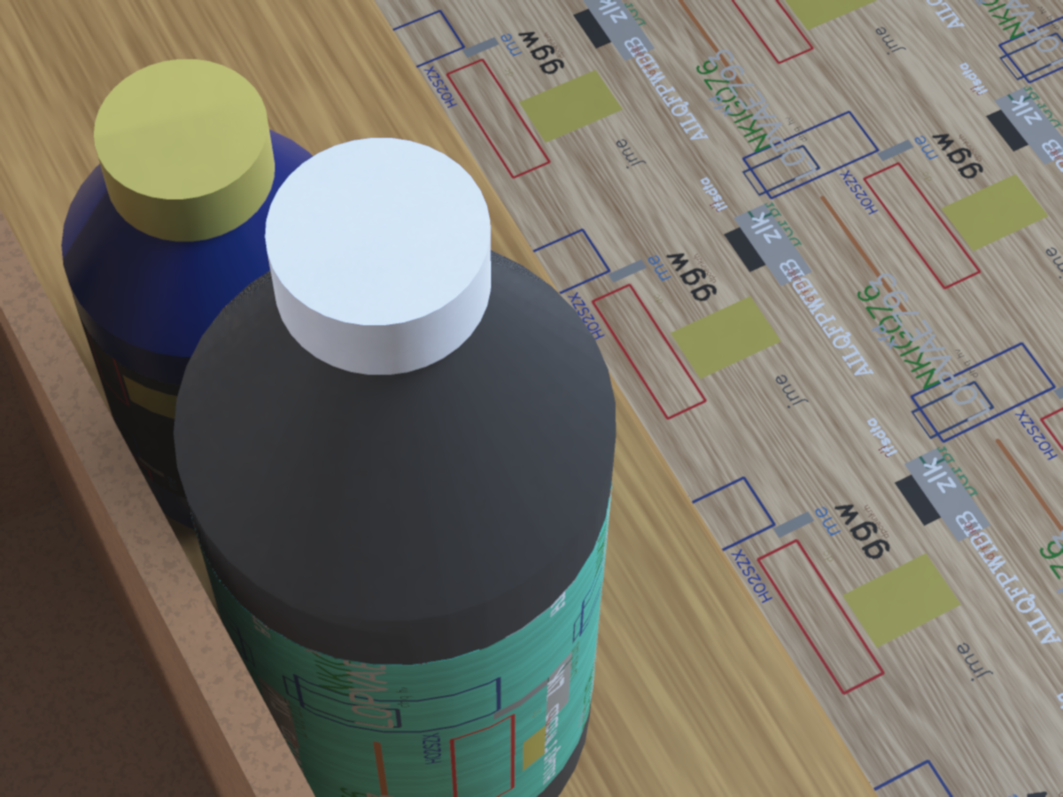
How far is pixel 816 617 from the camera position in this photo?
1187mm

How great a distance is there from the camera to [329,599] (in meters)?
0.316

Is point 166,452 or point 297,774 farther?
point 166,452

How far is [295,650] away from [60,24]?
0.239 meters

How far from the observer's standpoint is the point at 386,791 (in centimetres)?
38.3

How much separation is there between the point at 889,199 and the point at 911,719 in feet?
1.110

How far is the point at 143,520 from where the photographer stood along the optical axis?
1.062ft

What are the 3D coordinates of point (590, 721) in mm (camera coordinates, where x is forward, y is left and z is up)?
(436, -12, -65)

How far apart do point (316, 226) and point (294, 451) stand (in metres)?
0.036

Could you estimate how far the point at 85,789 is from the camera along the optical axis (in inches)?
16.72

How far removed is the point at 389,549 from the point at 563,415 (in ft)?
0.108

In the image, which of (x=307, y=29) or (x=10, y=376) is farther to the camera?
(x=307, y=29)

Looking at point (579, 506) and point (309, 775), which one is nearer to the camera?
point (579, 506)

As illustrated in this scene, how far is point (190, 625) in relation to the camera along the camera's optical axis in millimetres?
316

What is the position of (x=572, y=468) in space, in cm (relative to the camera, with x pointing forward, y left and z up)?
(32.1, -0.6, -1.0)

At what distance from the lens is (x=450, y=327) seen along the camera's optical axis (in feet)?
0.944

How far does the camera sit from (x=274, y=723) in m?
0.308
